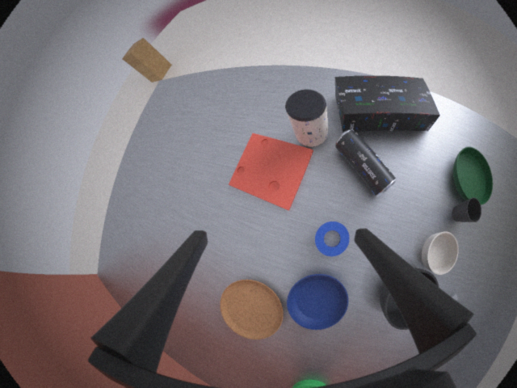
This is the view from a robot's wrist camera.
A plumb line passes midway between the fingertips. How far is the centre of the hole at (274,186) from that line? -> 13.0 cm.
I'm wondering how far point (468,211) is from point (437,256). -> 12.0 cm.
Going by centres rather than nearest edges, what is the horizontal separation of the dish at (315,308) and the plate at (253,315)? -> 14.6 cm.
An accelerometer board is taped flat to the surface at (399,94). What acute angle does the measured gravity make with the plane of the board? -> 90°.
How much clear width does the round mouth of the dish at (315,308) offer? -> 11.4 cm.
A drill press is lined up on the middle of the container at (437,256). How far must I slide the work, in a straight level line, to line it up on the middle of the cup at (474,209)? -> 10.0 cm.
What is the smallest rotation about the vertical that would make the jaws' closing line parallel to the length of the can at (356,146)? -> 57°.
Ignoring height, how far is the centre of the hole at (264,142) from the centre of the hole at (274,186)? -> 10.9 cm.
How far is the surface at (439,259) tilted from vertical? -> 90°.
